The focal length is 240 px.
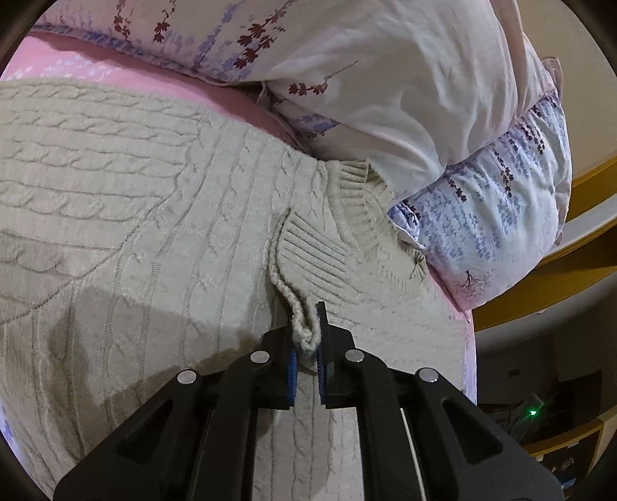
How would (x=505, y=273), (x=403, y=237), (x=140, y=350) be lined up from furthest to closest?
1. (x=505, y=273)
2. (x=403, y=237)
3. (x=140, y=350)

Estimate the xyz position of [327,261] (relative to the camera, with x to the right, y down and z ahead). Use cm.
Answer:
(1.2, 0.6, 14.9)

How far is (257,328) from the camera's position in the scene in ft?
0.332

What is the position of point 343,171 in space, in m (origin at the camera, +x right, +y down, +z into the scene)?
(0.027, -0.061, 0.172)

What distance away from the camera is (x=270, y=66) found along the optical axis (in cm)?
11.5

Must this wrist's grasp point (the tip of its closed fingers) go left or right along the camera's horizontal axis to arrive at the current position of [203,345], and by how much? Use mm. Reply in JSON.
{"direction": "left", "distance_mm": 41}

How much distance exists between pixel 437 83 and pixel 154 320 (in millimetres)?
202

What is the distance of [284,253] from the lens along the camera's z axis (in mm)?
126

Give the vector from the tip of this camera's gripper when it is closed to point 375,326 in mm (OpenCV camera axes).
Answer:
(50, 22, 36)

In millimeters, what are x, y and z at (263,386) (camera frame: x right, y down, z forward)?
(-14, 44, 68)

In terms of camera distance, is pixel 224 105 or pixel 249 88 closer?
pixel 224 105

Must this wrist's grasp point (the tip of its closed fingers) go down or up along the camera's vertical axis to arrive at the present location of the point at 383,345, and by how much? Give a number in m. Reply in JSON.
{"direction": "down", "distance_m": 0.038}

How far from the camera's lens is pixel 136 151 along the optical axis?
0.084m

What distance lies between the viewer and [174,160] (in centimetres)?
9.7

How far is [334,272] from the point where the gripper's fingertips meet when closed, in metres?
0.034

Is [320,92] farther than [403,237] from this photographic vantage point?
No

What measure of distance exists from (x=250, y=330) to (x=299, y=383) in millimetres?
37

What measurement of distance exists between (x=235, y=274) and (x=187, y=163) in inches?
2.39

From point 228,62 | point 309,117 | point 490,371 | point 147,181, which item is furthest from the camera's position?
point 490,371

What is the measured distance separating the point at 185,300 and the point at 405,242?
25.1 cm

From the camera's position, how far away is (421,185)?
0.721ft

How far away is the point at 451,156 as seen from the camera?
0.202 metres

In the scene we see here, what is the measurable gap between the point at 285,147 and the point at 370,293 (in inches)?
4.93

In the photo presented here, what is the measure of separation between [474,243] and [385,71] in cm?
27.1

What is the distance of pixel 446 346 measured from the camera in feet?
0.932

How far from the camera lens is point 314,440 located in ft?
0.317

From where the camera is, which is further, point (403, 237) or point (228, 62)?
point (403, 237)
